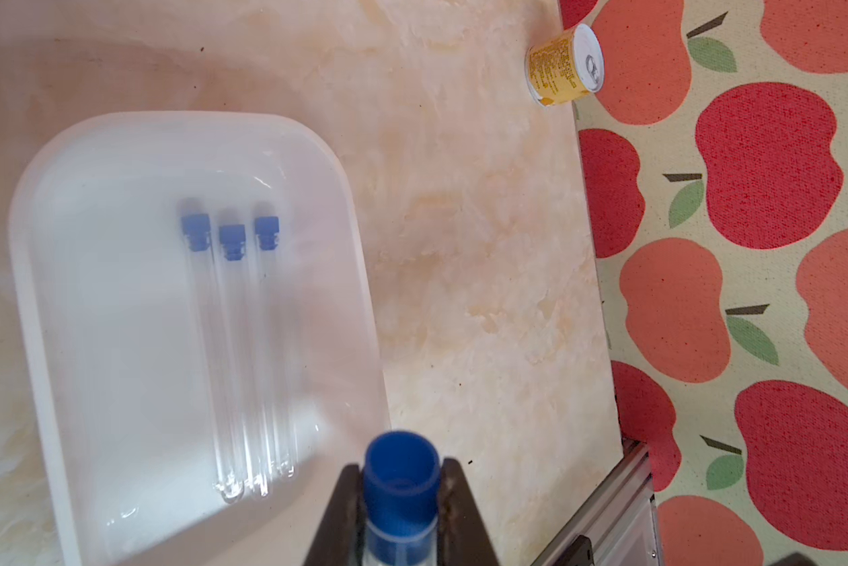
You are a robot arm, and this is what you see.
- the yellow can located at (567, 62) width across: 9 cm
